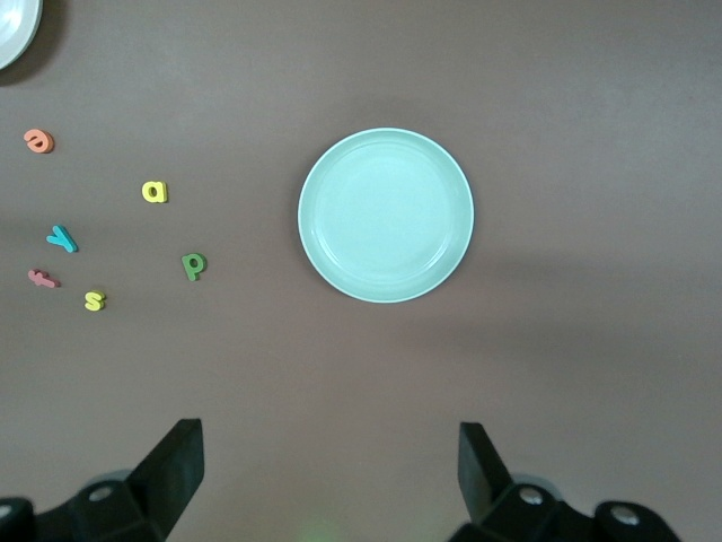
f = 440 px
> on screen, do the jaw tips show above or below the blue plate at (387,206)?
In the 2D image, the jaw tips are below the blue plate at (387,206).
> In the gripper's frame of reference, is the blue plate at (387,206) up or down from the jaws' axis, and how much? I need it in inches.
The up/down offset of the blue plate at (387,206) from the tool axis, in the tool frame, is 3.8 inches up.
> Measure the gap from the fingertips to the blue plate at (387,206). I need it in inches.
The straight-line distance between the gripper tips and the blue plate at (387,206) is 14.8 inches.
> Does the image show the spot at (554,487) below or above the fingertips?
The spot at (554,487) appears below the fingertips in the image.
